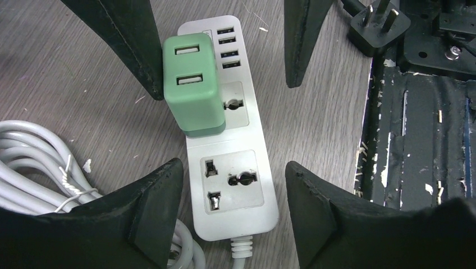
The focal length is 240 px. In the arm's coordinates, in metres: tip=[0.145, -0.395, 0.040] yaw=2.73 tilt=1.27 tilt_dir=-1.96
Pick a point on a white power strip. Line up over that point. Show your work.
White power strip: pixel (233, 195)
Spot straight below the gripper: (233, 165)
Offset right in the image ≈ 0.001 m
Offset up in the image ≈ -0.019 m
Image right, in the arm's axes = (cos(yaw), sin(yaw)) = (cos(2.73), sin(2.73)) = (-0.916, 0.400)
Image up, in the arm's axes = (-sin(yaw), cos(yaw)) = (-0.400, -0.916)
Move = offset right × image right + offset up × image up = 0.001 × (-0.916, 0.400) + (-0.019) × (-0.400, -0.916) = (0.007, 0.018) m
Target = tip + move = (0.145, -0.395) + (0.007, 0.018) = (0.152, -0.377) m
Length of the move = √(0.007² + 0.018²) = 0.019 m
Lined up to begin with (within 0.02 m)? 0.019 < 0.02, so yes
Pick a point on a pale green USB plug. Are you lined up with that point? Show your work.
Pale green USB plug: pixel (192, 96)
Spot straight below the gripper: (233, 165)
Offset right in the image ≈ -0.014 m
Offset up in the image ≈ 0.018 m
Image right, in the arm's axes = (cos(yaw), sin(yaw)) = (cos(2.73), sin(2.73)) = (-0.916, 0.400)
Image up, in the arm's axes = (-sin(yaw), cos(yaw)) = (-0.400, -0.916)
Move = offset right × image right + offset up × image up = -0.014 × (-0.916, 0.400) + 0.018 × (-0.400, -0.916) = (0.006, -0.022) m
Target = tip + move = (0.145, -0.395) + (0.006, -0.022) = (0.151, -0.417) m
Length of the move = √(0.006² + (-0.022)²) = 0.023 m
Lined up (within 0.02 m)? 0.023 ≥ 0.02, so no
